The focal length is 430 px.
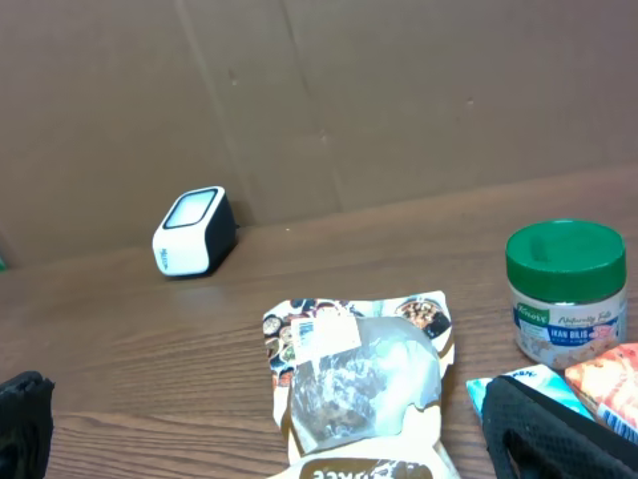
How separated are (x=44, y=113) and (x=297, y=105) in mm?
461

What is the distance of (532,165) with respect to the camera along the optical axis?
0.562 meters

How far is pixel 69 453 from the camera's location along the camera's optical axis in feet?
1.168

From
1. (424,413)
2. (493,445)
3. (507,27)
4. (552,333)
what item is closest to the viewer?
(493,445)

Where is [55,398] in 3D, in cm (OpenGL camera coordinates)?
(-28.0, -16.9, -43.0)

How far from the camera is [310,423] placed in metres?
0.287

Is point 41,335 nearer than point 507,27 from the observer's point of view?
No

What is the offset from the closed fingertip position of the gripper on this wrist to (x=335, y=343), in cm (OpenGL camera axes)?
(2.0, -3.9, -21.4)

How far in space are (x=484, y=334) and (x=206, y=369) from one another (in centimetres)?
25.0

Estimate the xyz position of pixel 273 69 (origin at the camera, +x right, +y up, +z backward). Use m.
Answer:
(-0.063, 0.227, -0.573)

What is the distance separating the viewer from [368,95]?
0.562 meters

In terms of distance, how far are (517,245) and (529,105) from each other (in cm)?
29.8

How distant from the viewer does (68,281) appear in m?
0.717

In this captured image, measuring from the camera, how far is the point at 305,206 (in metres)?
0.667

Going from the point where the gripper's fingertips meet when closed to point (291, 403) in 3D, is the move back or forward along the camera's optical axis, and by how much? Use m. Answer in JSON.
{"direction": "forward", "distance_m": 0.201}

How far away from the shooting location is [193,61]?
593 millimetres

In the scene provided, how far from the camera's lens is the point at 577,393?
27.3 cm

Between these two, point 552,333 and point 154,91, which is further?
point 154,91

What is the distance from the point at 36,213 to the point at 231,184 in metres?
0.468

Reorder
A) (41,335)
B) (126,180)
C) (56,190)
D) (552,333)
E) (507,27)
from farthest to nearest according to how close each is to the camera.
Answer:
1. (56,190)
2. (126,180)
3. (41,335)
4. (507,27)
5. (552,333)

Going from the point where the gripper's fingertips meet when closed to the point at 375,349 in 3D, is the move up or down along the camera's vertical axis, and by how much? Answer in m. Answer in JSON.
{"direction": "down", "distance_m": 0.040}

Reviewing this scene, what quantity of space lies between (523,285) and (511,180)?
322mm

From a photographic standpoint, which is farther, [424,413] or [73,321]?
[73,321]

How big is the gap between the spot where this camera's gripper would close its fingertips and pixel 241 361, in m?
0.330

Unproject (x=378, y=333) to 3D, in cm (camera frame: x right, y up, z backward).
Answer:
(4.0, -6.6, -30.7)

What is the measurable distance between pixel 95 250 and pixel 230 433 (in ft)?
2.093

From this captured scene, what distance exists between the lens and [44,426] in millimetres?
87
